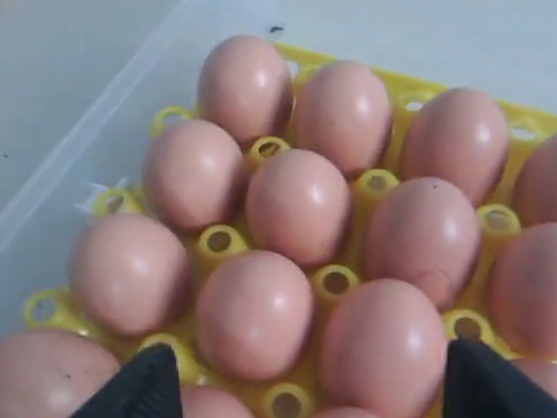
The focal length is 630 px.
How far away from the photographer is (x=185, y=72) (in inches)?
11.78

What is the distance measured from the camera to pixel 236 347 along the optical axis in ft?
0.669

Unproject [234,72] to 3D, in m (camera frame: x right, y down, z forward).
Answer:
(-0.018, -0.056, 0.263)

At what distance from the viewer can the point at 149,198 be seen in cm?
25.2

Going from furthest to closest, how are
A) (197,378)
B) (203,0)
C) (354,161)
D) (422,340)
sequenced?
(203,0) > (354,161) > (197,378) > (422,340)

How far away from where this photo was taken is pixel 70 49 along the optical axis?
374 mm

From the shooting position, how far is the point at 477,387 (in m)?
0.095

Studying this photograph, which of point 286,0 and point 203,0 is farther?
point 286,0

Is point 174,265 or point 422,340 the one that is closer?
point 422,340

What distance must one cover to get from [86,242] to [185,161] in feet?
0.153

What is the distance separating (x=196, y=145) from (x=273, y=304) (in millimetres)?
73

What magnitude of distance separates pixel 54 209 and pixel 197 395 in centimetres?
9.6

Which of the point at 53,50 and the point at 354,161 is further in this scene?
the point at 53,50

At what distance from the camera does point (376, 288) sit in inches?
7.86

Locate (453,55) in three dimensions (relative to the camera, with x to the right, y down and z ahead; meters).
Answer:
(0.099, -0.087, 0.358)

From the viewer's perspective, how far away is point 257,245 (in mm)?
242

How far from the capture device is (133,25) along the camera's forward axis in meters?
0.383

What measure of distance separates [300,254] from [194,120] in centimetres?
6.7

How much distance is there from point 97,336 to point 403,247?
11.3 centimetres

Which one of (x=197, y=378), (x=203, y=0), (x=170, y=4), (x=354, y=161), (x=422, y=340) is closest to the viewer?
(x=422, y=340)

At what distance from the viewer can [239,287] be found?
204 mm

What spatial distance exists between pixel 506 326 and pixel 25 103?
0.273 m

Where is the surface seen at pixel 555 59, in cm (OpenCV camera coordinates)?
(15.5, -8.3, 35.2)
